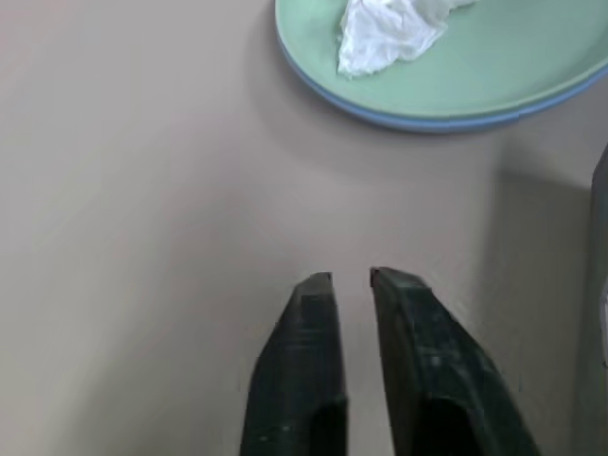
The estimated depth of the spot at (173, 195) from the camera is 0.234 m.
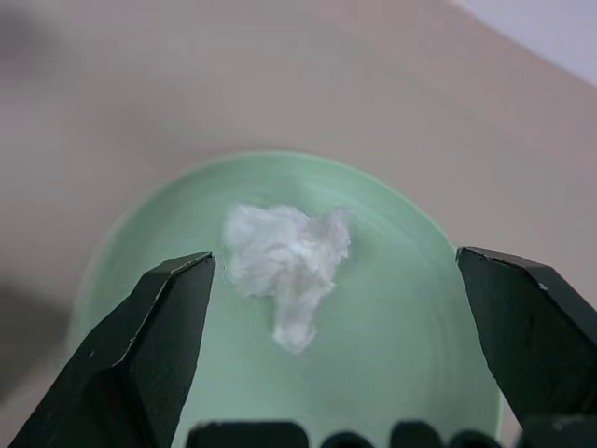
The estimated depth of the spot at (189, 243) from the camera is 0.180 m.
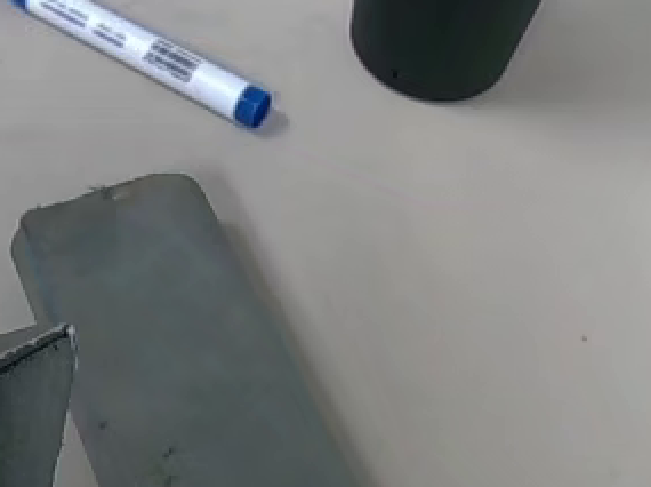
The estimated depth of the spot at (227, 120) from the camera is 0.297 m.
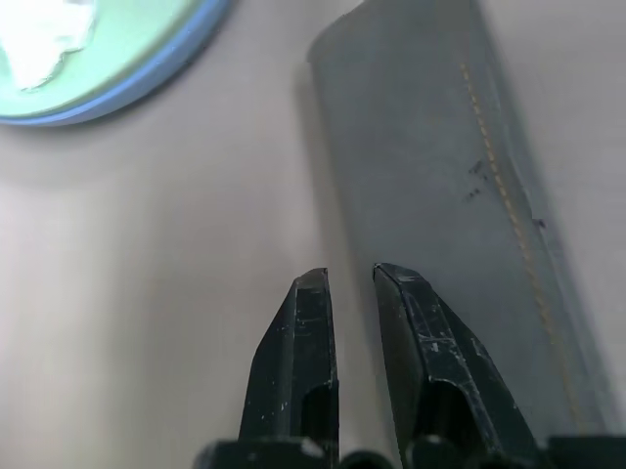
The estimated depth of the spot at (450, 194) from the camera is 0.101 m.
